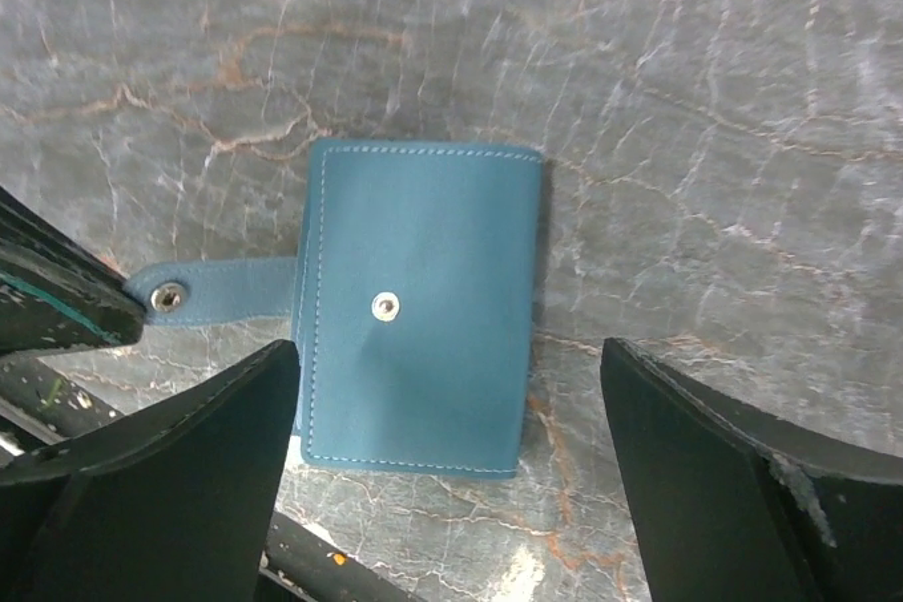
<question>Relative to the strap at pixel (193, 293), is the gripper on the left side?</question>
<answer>no</answer>
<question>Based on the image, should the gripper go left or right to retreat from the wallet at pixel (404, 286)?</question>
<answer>right</answer>
